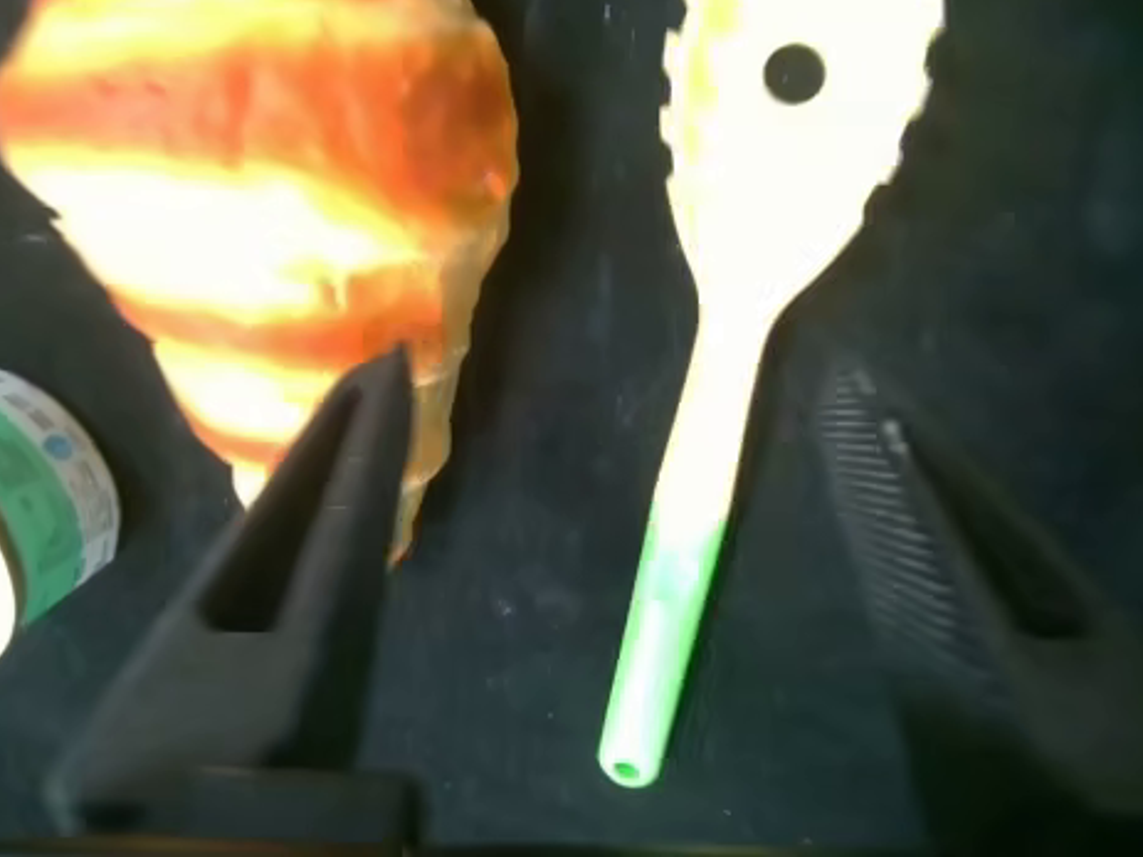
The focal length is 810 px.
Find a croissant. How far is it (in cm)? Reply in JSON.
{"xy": [250, 117], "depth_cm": 10.7}
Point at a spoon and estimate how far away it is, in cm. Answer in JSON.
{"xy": [798, 45], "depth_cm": 12.2}
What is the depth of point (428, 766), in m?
0.20
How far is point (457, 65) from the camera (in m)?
0.11
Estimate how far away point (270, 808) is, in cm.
7.0
